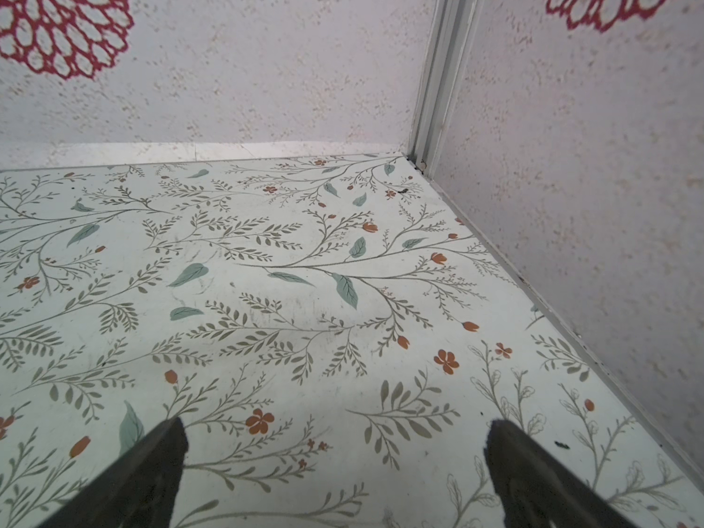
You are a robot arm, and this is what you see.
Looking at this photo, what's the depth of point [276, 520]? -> around 15.1cm
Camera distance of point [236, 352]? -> around 21.1cm
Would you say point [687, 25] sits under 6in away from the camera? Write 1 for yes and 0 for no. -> 0
